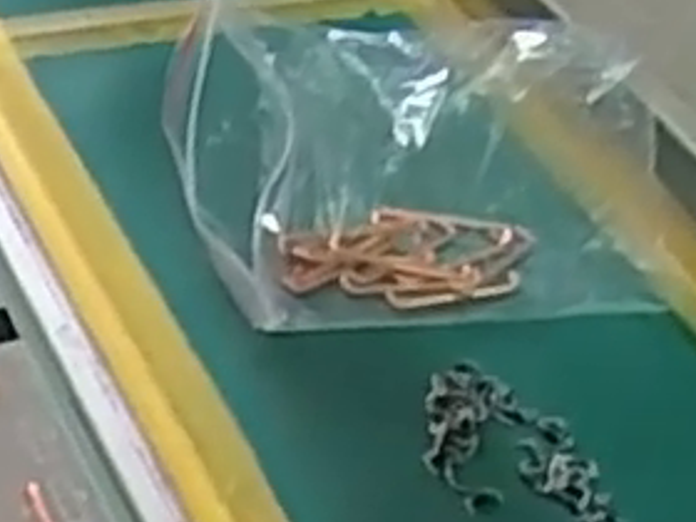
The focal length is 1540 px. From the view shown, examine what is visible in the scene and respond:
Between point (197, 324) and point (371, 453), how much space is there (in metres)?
0.065

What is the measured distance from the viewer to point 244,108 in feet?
1.528

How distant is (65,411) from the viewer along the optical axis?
1.382 feet

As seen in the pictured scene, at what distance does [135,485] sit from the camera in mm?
400

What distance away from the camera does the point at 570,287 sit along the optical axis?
0.474 metres

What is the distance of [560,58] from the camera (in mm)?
459

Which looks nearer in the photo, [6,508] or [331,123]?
[6,508]

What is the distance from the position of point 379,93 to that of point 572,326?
9.0cm

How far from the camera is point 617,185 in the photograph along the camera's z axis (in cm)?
47.5

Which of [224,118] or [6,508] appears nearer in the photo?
[6,508]

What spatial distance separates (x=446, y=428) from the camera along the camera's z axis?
1.375ft

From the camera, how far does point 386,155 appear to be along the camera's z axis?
45.4cm

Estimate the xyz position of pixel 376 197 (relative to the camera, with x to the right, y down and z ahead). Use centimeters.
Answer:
(0.9, -2.0, 47.8)

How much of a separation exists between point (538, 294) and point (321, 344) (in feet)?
0.243

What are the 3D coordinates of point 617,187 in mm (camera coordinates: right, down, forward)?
(82, -22, 475)

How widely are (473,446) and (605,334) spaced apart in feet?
0.216

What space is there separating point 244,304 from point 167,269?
30 mm

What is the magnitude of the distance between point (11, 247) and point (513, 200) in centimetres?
15.5

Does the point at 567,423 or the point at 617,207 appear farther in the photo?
the point at 617,207

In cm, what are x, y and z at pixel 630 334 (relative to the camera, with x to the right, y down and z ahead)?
(8.4, 2.2, 46.4)

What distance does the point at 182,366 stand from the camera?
0.422m
